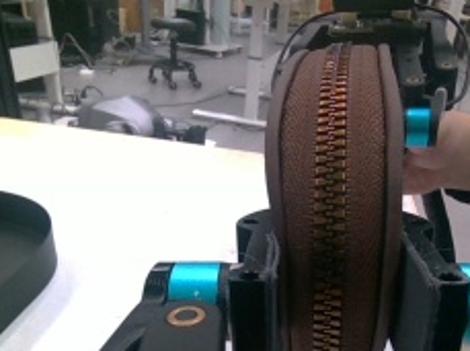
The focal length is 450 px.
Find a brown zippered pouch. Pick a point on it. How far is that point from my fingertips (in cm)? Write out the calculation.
Where the fingertips would meet: at (332, 266), depth ≈ 11.2 cm
Brown zippered pouch: at (335, 115), depth ≈ 8.3 cm
Forward = object depth − fingertip depth = 8.3 − 11.2 = -2.9 cm
Right of the fingertips ≈ -0.2 cm
Down from the fingertips ≈ -3.0 cm
Straight-line distance = √(forward² + right² + down²) = √((-2.9)² + (-0.2)² + (-3.0)²) = 4.2 cm
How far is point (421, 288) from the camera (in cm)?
7.8
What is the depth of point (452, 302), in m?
0.075
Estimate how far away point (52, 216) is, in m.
0.382
